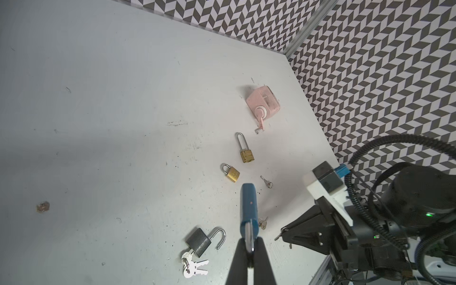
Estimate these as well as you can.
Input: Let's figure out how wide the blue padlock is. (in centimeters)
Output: 1.0cm.
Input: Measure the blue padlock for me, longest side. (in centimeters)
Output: 4.3cm.
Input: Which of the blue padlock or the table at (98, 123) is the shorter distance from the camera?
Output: The blue padlock.
